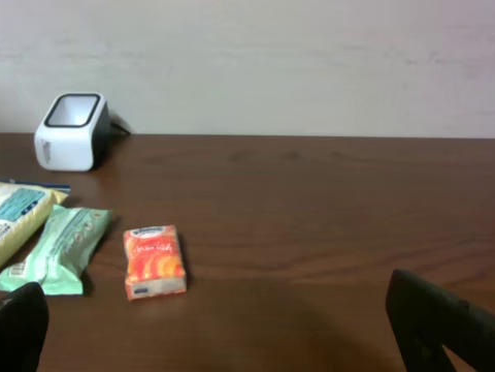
Q: What is the projected distance from the fingertips to the pale green pouch at (57, 261) along the approach direction?
A: 16.5 centimeters
Q: Is the separation between the packet at (155, 269) and the tool tip below 26 centimeters? Write 1 for yes and 0 for no.
A: 1
Q: What's the lateral misalignment of the pale green pouch at (57, 261) relative to the jaws?
A: 13.3 centimeters left
